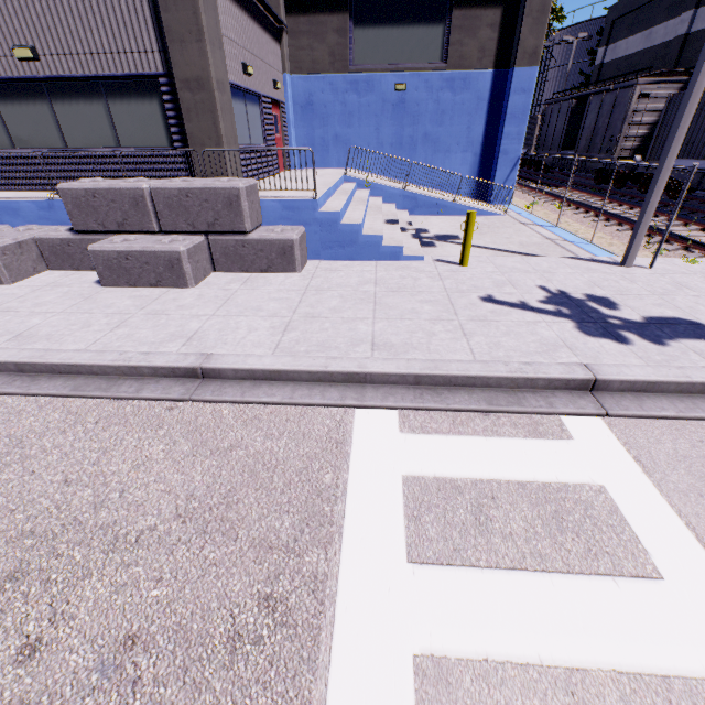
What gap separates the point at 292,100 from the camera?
50.3 ft

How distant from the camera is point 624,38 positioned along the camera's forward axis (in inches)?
992

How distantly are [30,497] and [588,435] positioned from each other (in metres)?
5.62

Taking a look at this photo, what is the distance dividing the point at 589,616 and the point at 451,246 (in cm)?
919

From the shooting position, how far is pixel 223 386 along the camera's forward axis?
4598 mm

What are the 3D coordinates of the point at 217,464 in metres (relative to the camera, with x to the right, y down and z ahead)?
(-1.37, 1.13, 3.57)

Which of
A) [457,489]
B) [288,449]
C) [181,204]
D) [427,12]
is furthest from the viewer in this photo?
[427,12]

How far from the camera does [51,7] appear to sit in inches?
311

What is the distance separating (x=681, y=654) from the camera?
7.27 feet

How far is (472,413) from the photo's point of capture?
418 centimetres

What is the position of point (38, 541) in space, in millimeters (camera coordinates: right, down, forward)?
(-2588, 1554, 2900)

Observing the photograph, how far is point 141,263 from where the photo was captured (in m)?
6.96

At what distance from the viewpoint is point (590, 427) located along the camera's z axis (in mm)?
3957

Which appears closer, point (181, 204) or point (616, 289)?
point (616, 289)

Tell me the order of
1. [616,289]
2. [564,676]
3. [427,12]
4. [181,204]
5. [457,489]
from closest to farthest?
[564,676] < [457,489] < [616,289] < [181,204] < [427,12]

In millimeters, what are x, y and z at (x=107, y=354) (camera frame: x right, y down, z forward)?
(-3409, 23, 4902)

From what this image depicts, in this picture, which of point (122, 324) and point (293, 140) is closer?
point (122, 324)

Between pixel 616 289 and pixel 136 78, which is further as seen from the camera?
pixel 136 78

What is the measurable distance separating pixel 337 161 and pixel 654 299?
14.2 meters

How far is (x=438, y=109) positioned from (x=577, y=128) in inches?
734

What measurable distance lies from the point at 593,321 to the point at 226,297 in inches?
250

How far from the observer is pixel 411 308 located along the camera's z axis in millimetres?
6148

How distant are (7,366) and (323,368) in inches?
173
